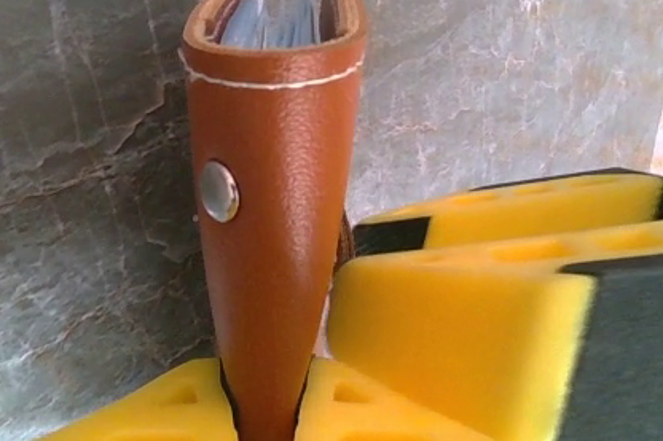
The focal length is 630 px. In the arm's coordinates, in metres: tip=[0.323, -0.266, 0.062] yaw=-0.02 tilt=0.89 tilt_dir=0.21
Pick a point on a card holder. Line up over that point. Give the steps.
Card holder: pixel (271, 164)
Going straight down, the gripper lands at: (74, 299)
Error right in the image ~ -0.015 m (measured parallel to the ground, though from here the point appears right of the landing spot)
Error up in the image ~ 0.042 m
Image right, in the arm's axes = (cos(yaw), sin(yaw)) = (cos(-0.02), sin(-0.02)) = (1.000, -0.020)
Image up, in the arm's axes = (-sin(yaw), cos(yaw)) = (0.020, 1.000)
Move = error right * image right + error up * image up = -0.015 * (1.000, -0.020) + 0.042 * (0.020, 1.000) = (-0.014, 0.042) m
Goal = tip + move = (0.323, -0.266) + (-0.014, 0.042) = (0.309, -0.224) m
Length of the move = sqrt((-0.014)**2 + 0.042**2) = 0.044 m
Already lined up (within 0.02 m)? 0.044 >= 0.02, so no
